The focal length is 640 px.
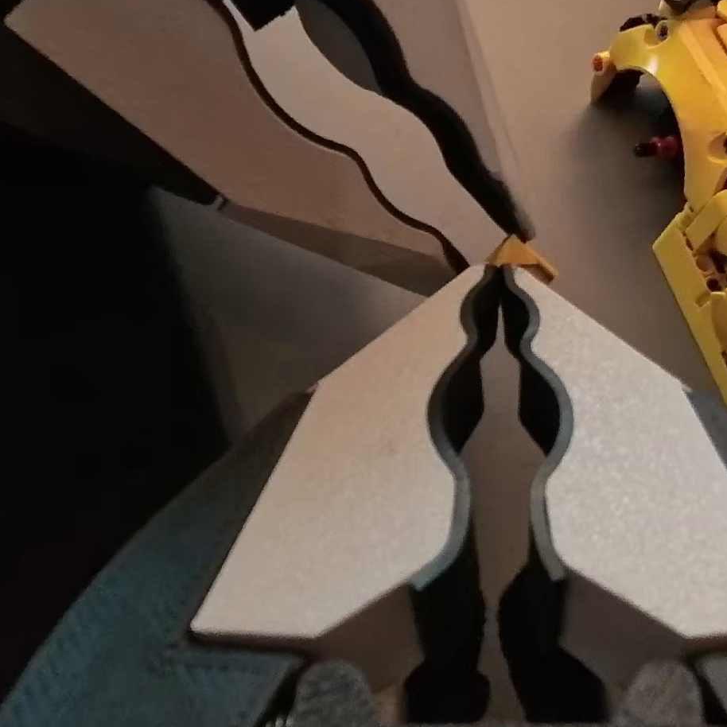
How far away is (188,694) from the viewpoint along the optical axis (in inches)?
2.58

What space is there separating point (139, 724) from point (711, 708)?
5.1 centimetres

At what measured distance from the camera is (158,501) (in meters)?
0.151

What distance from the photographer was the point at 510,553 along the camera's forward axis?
165mm

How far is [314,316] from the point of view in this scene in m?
0.190

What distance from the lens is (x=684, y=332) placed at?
19.4 centimetres

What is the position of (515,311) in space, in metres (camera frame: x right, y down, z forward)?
(0.030, -0.010, 0.118)

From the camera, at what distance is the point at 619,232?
208 mm

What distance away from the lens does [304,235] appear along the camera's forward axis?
0.133m

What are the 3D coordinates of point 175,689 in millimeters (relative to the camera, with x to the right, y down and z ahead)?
(-16, 30, 66)

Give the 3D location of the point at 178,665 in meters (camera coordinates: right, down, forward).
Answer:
(-0.016, 0.029, 0.068)

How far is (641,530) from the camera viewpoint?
69 millimetres

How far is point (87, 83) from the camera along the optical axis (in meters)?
0.115
